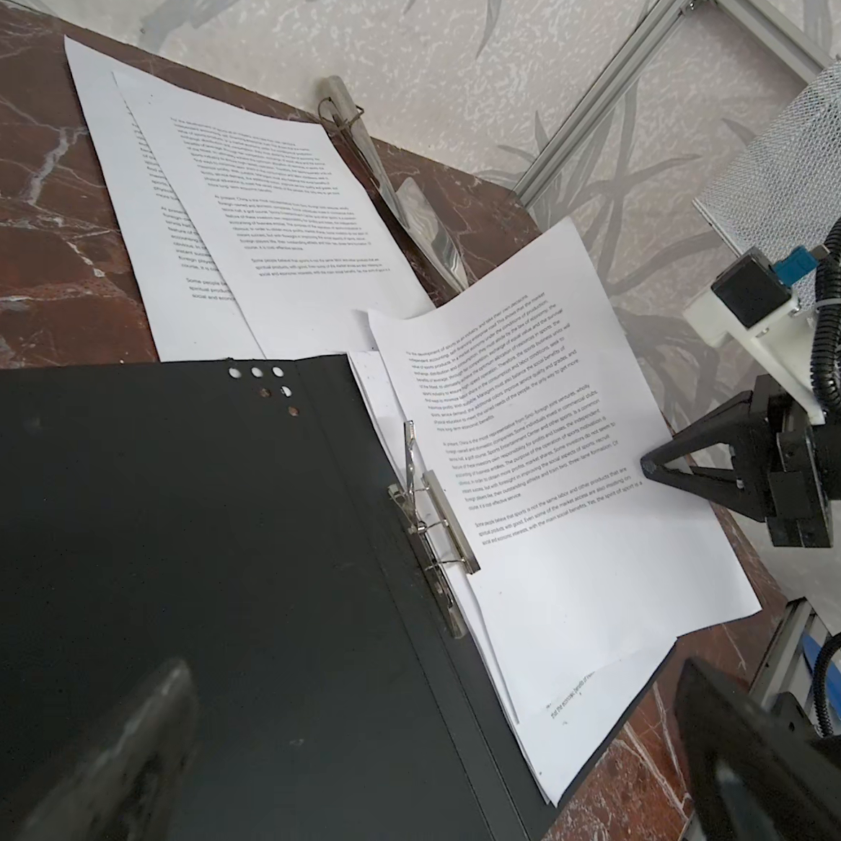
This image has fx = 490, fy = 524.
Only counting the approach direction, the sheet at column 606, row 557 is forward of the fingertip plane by 22 cm.
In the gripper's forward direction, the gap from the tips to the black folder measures 10 cm.
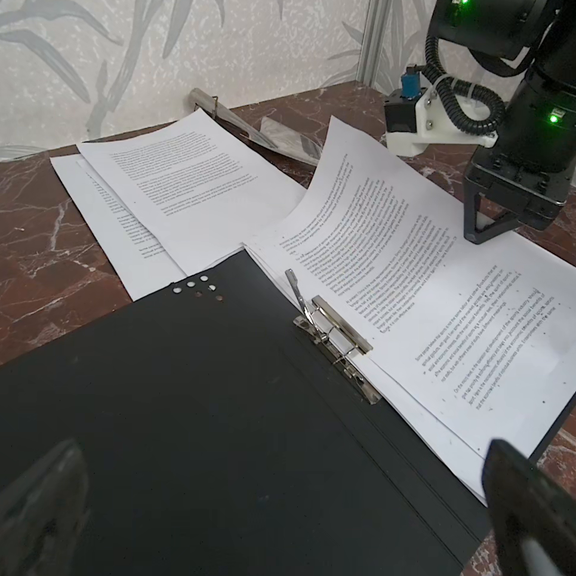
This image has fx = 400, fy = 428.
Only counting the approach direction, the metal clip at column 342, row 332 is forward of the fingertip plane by 22 cm.
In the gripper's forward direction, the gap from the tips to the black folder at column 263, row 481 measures 12 cm.
